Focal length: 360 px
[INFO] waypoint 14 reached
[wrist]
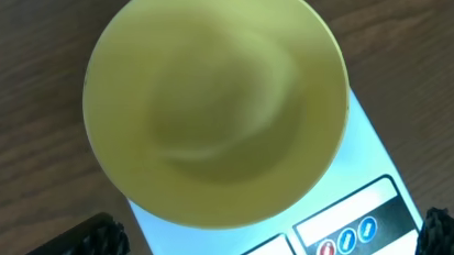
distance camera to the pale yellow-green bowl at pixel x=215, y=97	20 cm
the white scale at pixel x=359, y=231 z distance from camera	21 cm
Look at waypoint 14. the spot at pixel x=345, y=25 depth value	25 cm
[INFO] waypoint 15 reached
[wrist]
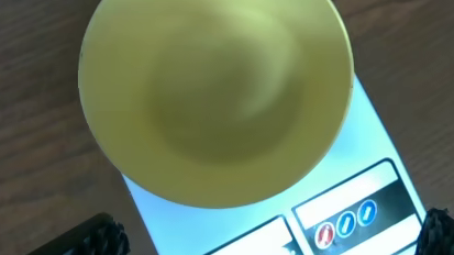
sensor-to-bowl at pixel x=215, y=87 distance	20 cm
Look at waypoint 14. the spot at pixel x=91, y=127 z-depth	16 cm
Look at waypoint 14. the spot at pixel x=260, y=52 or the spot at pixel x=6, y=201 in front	the spot at pixel x=260, y=52
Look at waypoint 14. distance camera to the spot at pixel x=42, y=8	27 cm
